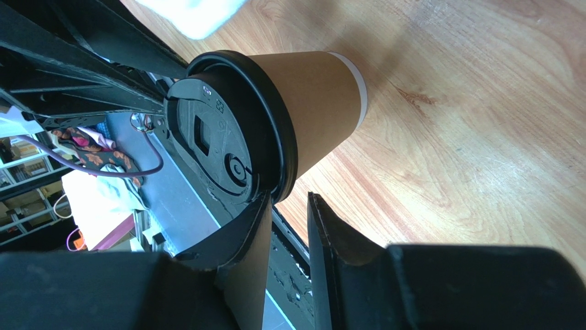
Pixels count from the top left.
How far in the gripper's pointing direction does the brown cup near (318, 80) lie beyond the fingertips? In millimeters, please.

I'd say 50 millimeters.

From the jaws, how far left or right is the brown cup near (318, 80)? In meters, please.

0.016 meters right.

